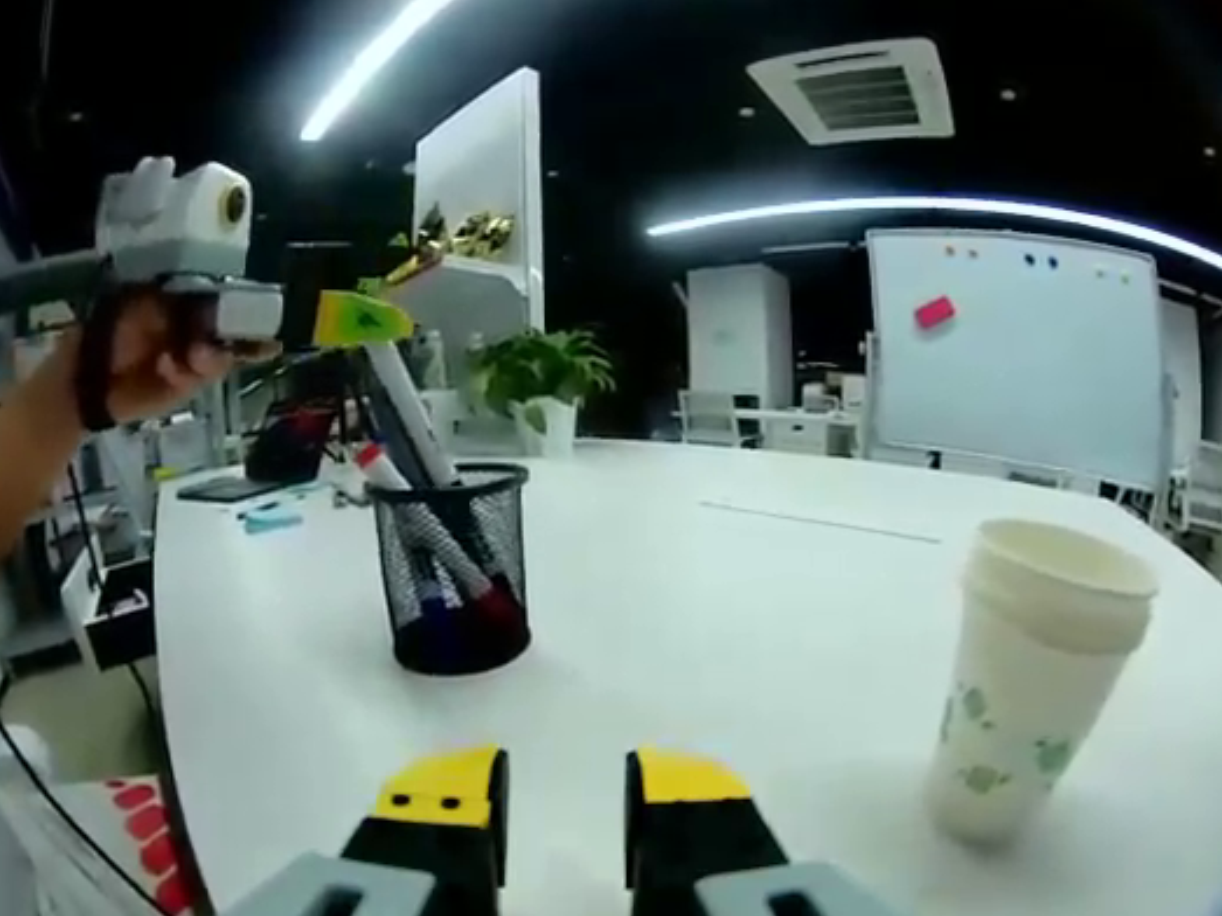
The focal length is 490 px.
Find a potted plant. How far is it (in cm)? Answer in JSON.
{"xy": [536, 375], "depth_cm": 105.5}
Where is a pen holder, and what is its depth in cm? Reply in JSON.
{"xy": [447, 538], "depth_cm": 22.7}
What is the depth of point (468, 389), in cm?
121.8
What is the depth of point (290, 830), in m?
0.13
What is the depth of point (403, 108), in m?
2.15
